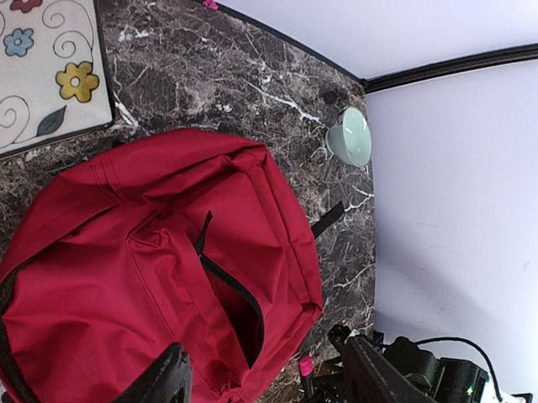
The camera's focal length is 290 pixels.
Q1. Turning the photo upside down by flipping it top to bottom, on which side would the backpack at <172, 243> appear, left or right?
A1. Left

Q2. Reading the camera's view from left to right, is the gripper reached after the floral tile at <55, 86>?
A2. Yes

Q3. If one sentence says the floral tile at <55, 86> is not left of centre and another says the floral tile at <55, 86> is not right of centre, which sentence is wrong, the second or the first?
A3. The first

